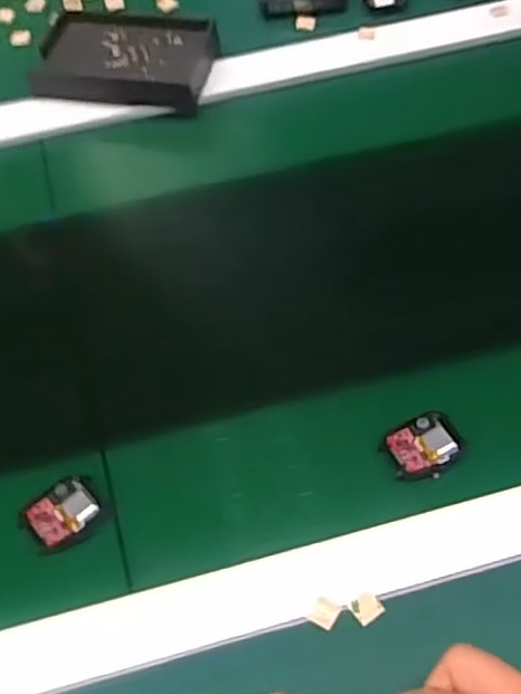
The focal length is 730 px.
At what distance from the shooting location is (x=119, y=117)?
0.652 metres

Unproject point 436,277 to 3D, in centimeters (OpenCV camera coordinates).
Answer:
(25.3, -8.7, 106.0)

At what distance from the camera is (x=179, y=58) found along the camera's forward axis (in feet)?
2.174

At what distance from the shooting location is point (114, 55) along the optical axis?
2.203 ft

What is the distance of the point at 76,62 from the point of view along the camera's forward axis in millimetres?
676

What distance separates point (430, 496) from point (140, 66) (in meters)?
0.438

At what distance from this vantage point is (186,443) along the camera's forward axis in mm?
453

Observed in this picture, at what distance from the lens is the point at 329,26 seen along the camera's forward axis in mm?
707

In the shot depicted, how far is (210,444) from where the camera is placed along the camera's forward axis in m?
0.453

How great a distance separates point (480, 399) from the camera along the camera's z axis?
1.468 feet

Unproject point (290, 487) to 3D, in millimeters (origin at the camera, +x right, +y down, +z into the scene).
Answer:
(19, 89, 439)

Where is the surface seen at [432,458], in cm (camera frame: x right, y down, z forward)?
(10.2, 6.8, 42.1)

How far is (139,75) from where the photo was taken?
25.87 inches
